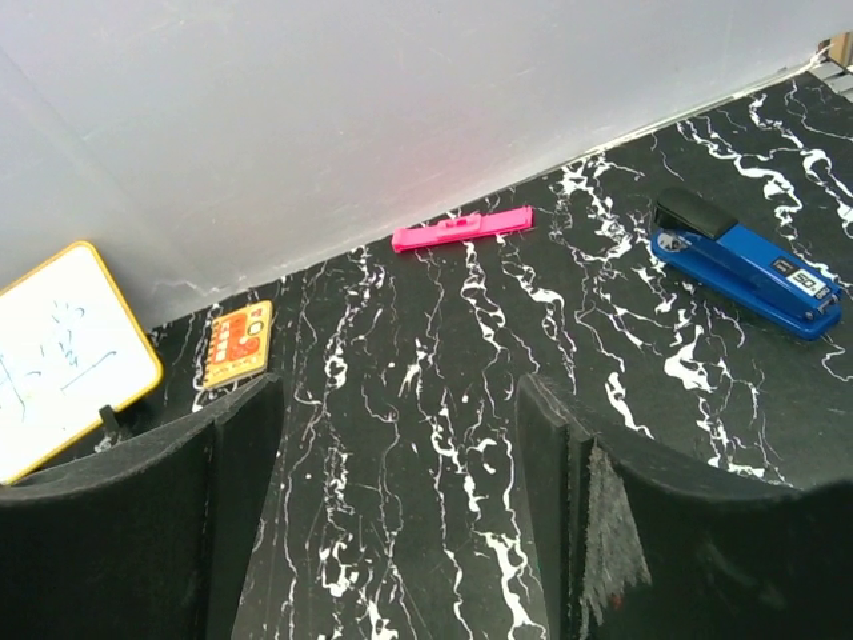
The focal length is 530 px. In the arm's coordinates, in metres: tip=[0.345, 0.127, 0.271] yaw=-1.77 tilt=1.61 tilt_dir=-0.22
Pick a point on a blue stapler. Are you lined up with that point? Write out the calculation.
Blue stapler: at (740, 263)
Spot straight below the gripper: (579, 599)
Gap right in the image ≈ 0.167 m
Gap up in the image ≈ 0.194 m
Image right, in the arm's axes = (cos(yaw), sin(yaw)) = (cos(-1.77), sin(-1.77)) = (-0.198, -0.980)
Image up, in the arm's axes = (-sin(yaw), cos(yaw)) = (0.980, -0.198)
Move = gap right * image right + gap up * image up = 0.167 * (-0.198, -0.980) + 0.194 * (0.980, -0.198) = (0.157, -0.202) m
New position = tip + move = (0.345, 0.127) + (0.157, -0.202) = (0.502, -0.075) m
Length of the move = sqrt(0.157^2 + (-0.202)^2) = 0.256 m
Lined up (within 0.02 m)? 0.256 >= 0.02, so no
